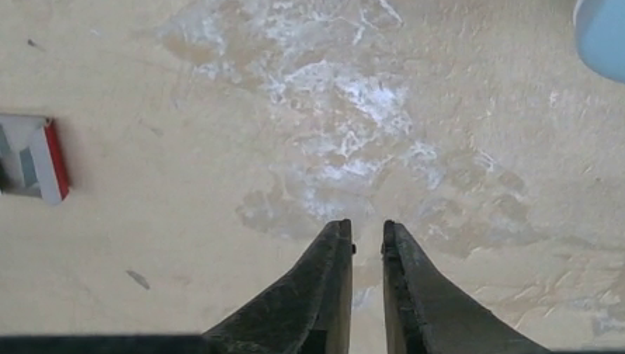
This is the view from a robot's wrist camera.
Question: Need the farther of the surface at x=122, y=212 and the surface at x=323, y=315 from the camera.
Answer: surface at x=122, y=212

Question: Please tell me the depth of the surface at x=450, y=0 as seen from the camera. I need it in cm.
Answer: 20.6

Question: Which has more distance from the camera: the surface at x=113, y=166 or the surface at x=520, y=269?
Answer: surface at x=113, y=166

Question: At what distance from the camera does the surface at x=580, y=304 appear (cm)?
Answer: 24.6

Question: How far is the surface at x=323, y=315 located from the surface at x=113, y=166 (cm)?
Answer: 22.6

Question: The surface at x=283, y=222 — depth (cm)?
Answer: 27.7

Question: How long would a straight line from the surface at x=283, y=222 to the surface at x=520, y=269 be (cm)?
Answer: 10.5

